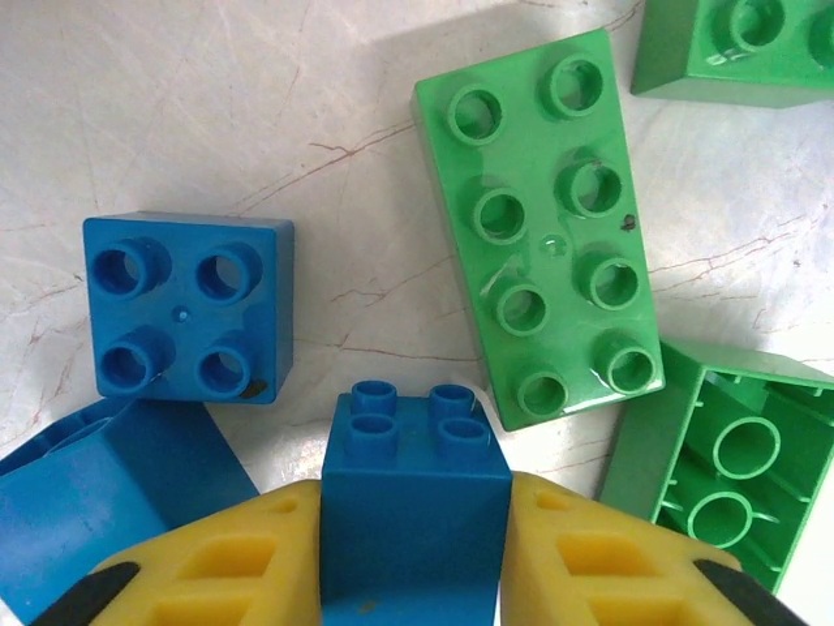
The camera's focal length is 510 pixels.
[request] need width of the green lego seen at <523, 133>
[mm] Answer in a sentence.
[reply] I'd say 31 millimetres.
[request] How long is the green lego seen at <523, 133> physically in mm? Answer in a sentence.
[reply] That's around 61 millimetres.
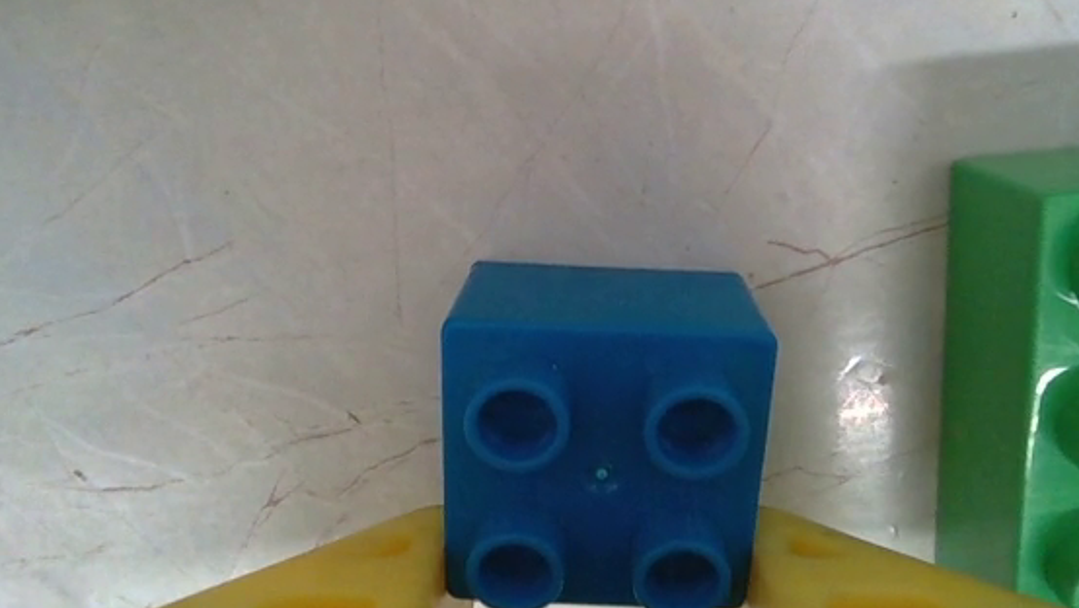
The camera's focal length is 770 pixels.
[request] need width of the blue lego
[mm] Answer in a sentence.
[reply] I'd say 31 millimetres.
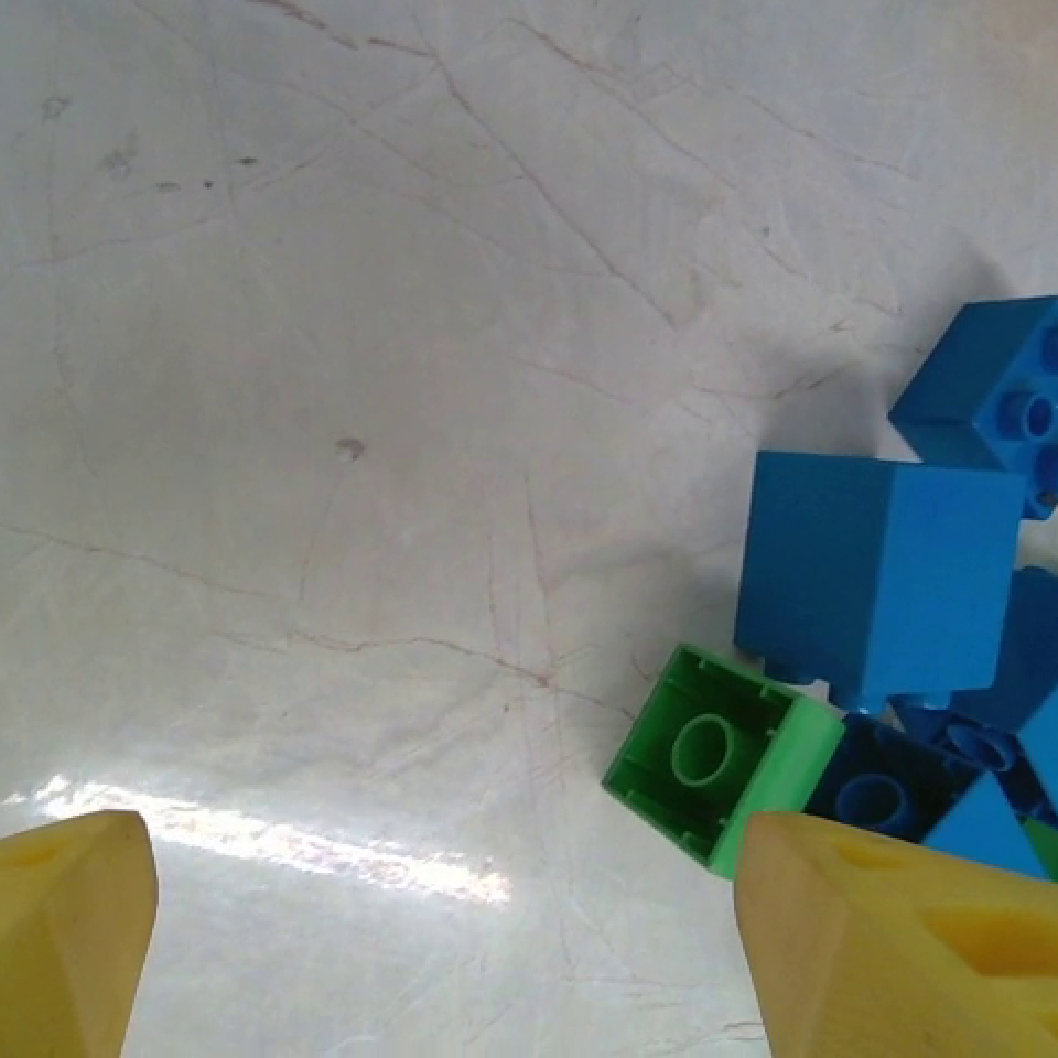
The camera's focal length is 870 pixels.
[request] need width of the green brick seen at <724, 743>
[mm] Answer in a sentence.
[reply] I'd say 32 millimetres.
